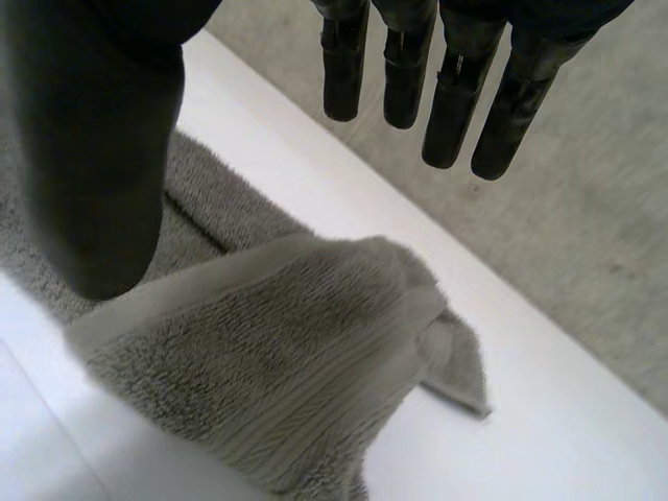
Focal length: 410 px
1. Is point (623, 295) more than 0.7m from where the picture was taken?
no
2. What's the 3D distance point (204, 183) to point (528, 452)?
Measured point to point, point (204, 183) and point (528, 452) are 0.295m apart.
3. From the camera, how far is point (583, 114)?
Point (583, 114) appears at a camera distance of 0.505m.
4. Quick one: point (510, 404) nearer the lens than point (126, 406)?
no
